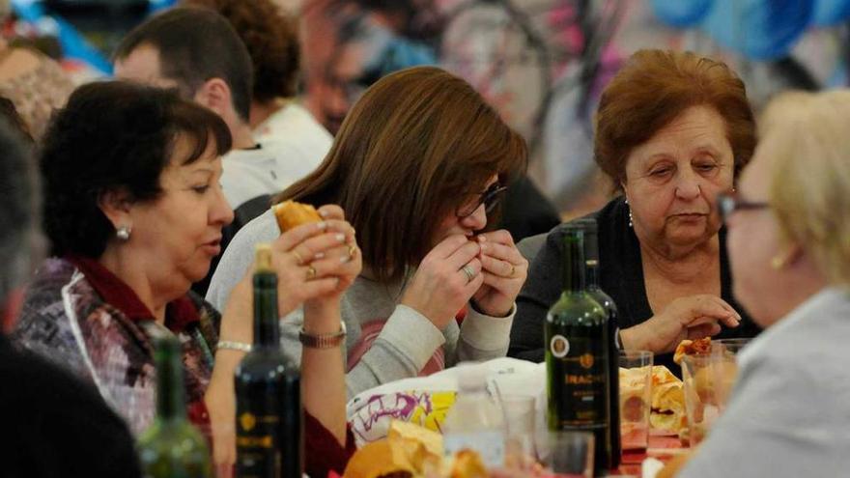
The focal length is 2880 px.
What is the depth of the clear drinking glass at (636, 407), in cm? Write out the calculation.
Edge pixels: (636, 351), (636, 450)
Physical size ≈ 16.5 cm
Size in the image = 450 − 351 = 99 px
Depth = focal length × physical size / size in the image = 2880 × 16.5 / 99 = 480.0 cm
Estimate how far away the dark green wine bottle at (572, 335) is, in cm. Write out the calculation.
Edge pixels: (583, 230), (594, 474)
Physical size ≈ 36.9 cm
Size in the image = √((594 − 583)² + (474 − 230)²) = 244 px
Depth = focal length × physical size / size in the image = 2880 × 36.9 / 244 = 435.5 cm
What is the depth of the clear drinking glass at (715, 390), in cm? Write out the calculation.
Edge pixels: (730, 338), (692, 446)
Physical size ≈ 18.8 cm
Size in the image = √((730 − 692)² + (446 − 338)²) = 114 px
Depth = focal length × physical size / size in the image = 2880 × 18.8 / 114 = 474.9 cm
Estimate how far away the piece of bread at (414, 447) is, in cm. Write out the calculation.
Edge pixels: (386, 437), (442, 437)
Physical size ≈ 8.0 cm
Size in the image = 442 − 386 = 56 px
Depth = focal length × physical size / size in the image = 2880 × 8.0 / 56 = 411.4 cm
